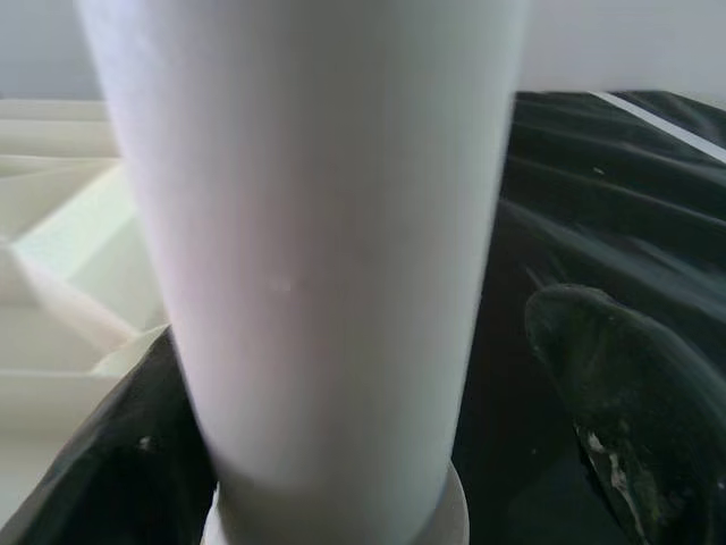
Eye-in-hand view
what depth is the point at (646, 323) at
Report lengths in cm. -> Roughly 7.2 cm from the viewpoint.
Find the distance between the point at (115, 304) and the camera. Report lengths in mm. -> I'd estimate 241 mm.
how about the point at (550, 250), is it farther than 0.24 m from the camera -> Yes
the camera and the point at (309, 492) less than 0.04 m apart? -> No
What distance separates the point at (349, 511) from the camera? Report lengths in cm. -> Estimated at 6.4 cm.
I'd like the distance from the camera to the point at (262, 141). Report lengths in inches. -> That's 2.0 in.
